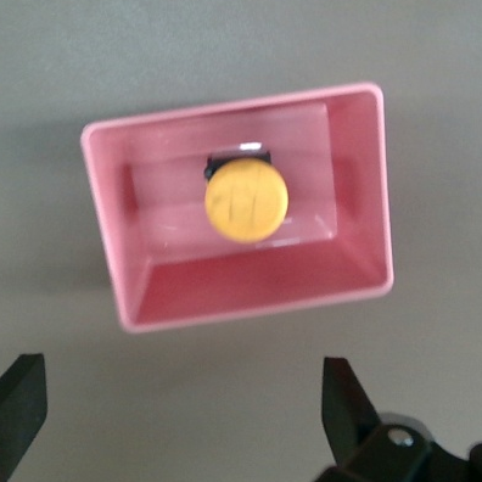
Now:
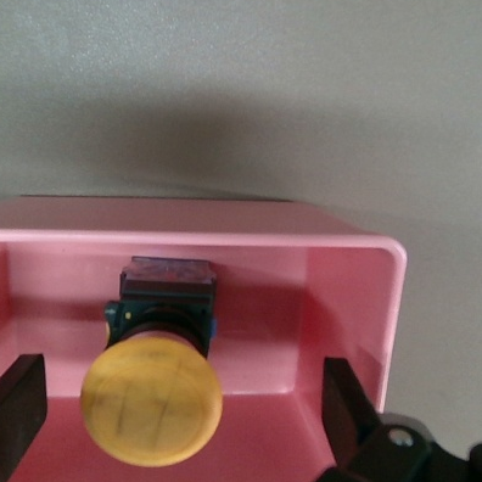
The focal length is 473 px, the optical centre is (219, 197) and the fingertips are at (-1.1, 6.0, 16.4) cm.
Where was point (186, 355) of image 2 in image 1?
[261, 164]
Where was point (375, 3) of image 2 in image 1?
out of view
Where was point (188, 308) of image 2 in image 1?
[255, 155]
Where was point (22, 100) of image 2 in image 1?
[124, 59]
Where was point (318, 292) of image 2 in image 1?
[340, 153]
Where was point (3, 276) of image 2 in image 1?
[130, 179]
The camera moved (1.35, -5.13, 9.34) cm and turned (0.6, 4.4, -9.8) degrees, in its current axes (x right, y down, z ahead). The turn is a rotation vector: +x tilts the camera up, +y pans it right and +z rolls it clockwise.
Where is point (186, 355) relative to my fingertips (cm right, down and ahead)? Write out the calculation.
Same point in image 1: (261, 164)
Lens distortion: small
Without the rotation = (261, 164) rotated by (-0.6, -4.4, 9.8) degrees = (229, 174)
Parallax in y = 174 − 355 = -181 px
Pixels from centre = 174 − 197 = -23 px
Depth = (focal length × move down − pixels from centre × move ahead) / parallax = (473 × (-5.13) − (-23) × 9.34) / (-181) = (-2426.49 − (-214.82)) / (-181) = -2211.67 / (-181) = 12.2 cm
Right of the camera = (x − centre x) × depth / focal length = (186 − 219) × 12.2 / 473 = -0.9 cm
Down from the camera = (y − centre y) × depth / focal length = (355 − 197) × 12.2 / 473 = 4.1 cm
Offset = (right, down, depth) − fingertips = (-0.9, 4.1, 12.2) − (-1.1, 6.0, 16.4) = (0.2, -1.9, -4.2) cm
Between the fingers? no
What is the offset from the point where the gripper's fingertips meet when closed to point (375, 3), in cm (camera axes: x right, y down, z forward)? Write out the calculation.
Same point in image 1: out of view, so can't triangulate
Depth ≈ 18.6 cm
Right of the camera = (x − centre x) × depth / focal length = (375 − 219) × 18.6 / 473 = 6.1 cm
Down from the camera = (y − centre y) × depth / focal length = (3 − 197) × 18.6 / 473 = -7.6 cm
Offset = (right, down, depth) − fingertips = (6.1, -7.6, 18.6) − (-1.1, 6.0, 16.4) = (7.2, -13.6, 2.2) cm
Between the fingers? no
